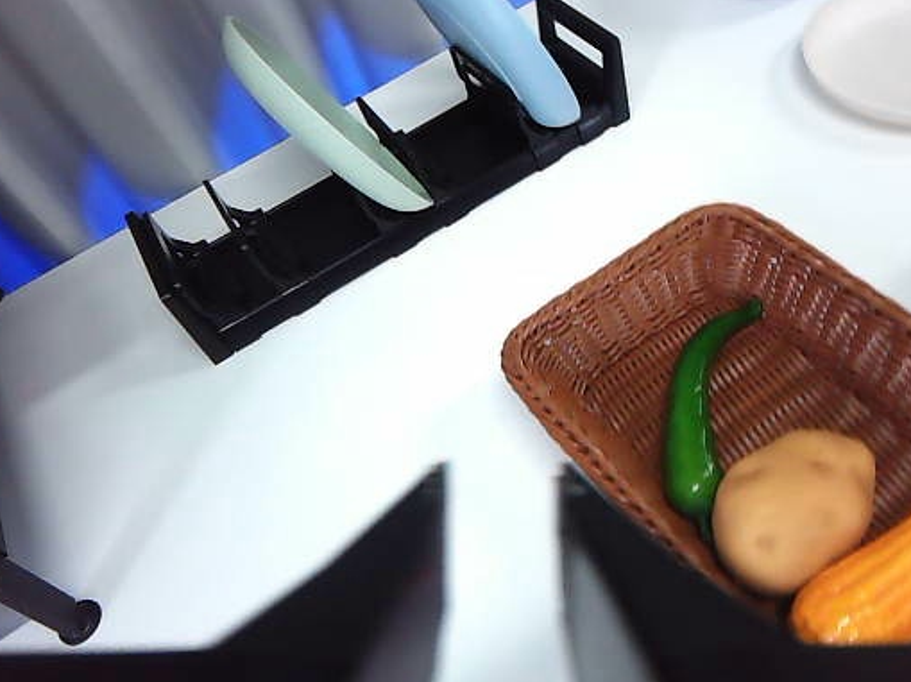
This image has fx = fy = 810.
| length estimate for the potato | 9.5 centimeters |
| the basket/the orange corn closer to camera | the orange corn |
